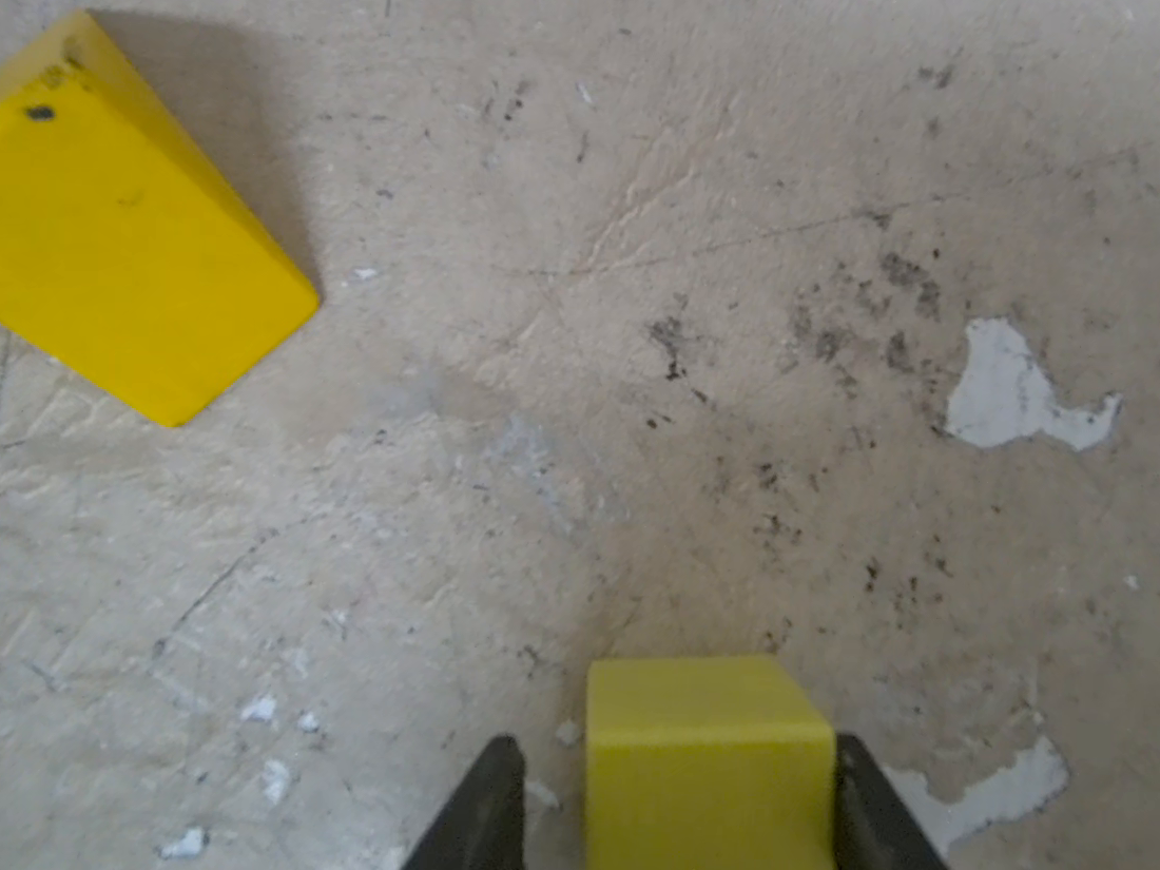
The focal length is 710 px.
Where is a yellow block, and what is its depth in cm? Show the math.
Pixel: (710, 740)
Edge pixels: (585, 833), (831, 833)
Size in pixels = 831 - 585 = 246 px
True size ~ 2.8 cm
Distance = focal length * true size / size in pixels = 710 * 2.8 / 246 = 8.1 cm
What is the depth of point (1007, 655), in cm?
11.9
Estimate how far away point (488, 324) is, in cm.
11.5
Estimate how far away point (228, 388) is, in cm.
11.0
